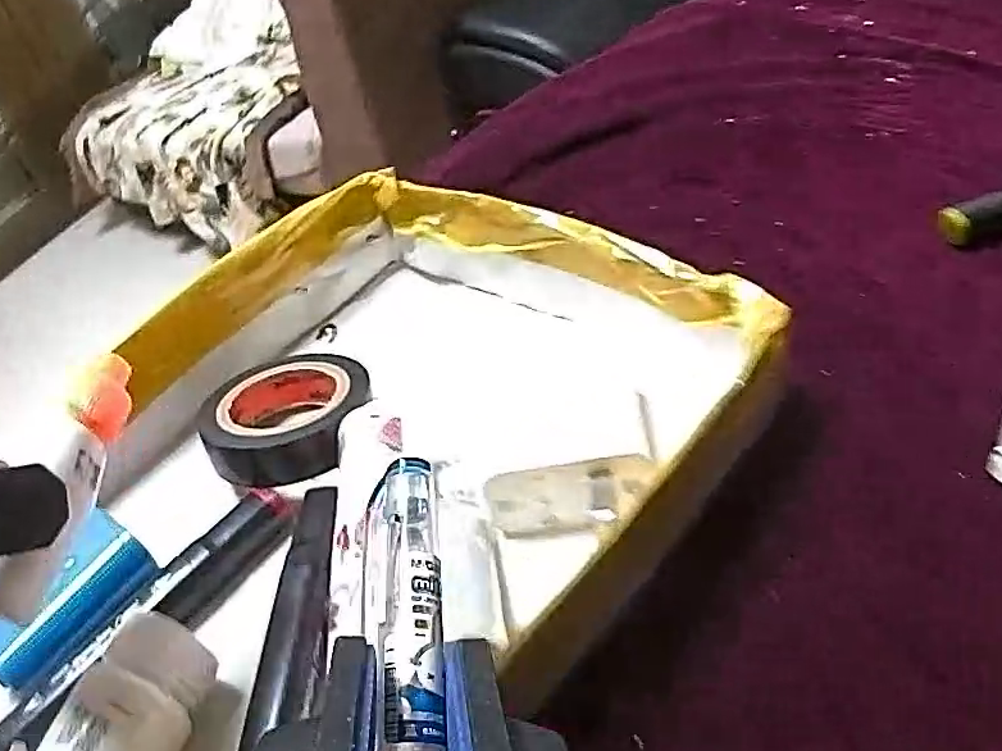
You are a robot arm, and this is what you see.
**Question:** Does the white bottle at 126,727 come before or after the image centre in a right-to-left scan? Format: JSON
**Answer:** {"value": "after"}

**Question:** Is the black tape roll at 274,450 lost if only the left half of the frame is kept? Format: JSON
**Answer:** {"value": "no"}

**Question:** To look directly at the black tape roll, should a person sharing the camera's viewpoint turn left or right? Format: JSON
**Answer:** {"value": "left"}

